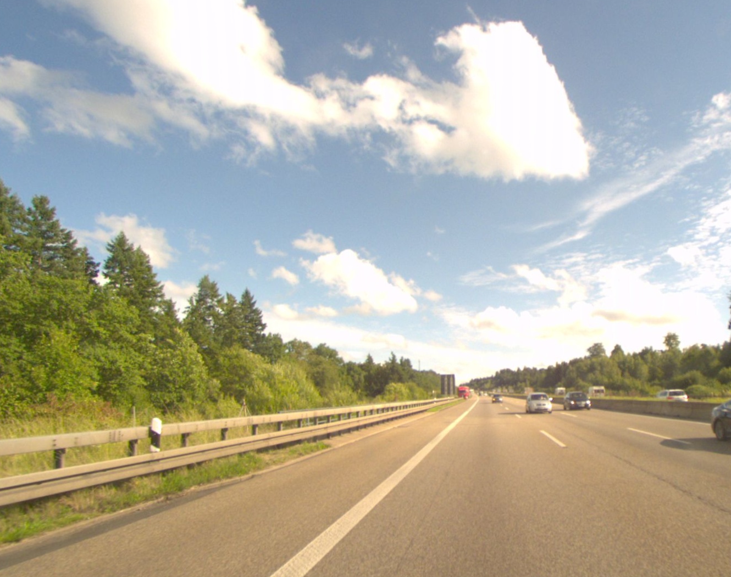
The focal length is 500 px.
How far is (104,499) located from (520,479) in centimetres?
666

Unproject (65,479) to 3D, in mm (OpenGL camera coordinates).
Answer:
(-3958, -2673, -7616)

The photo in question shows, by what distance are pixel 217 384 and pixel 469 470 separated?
73805 mm

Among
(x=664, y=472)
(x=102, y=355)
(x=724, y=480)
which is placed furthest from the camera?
(x=102, y=355)

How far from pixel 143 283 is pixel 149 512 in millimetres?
82191

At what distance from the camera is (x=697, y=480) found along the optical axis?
737cm

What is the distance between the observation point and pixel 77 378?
2046 centimetres

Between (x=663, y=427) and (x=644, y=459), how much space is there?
29.8 feet

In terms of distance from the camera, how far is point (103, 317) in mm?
56735

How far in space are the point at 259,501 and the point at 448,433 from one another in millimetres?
12812

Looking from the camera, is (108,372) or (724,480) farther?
(108,372)

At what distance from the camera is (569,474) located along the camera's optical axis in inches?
348

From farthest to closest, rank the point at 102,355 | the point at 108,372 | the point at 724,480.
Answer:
the point at 108,372
the point at 102,355
the point at 724,480

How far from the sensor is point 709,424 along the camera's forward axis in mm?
12591

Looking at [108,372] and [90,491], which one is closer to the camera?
[90,491]

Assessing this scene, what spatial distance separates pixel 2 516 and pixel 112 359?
4363 centimetres

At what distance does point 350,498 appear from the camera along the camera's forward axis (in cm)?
815

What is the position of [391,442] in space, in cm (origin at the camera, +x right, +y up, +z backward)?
(94, -532, -1708)

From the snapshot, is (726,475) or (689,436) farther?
(689,436)

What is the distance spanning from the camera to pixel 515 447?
13825 mm

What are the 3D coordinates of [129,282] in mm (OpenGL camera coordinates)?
(-32407, -304, -84727)

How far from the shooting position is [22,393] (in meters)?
19.3

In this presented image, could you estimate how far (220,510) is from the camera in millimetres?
7942
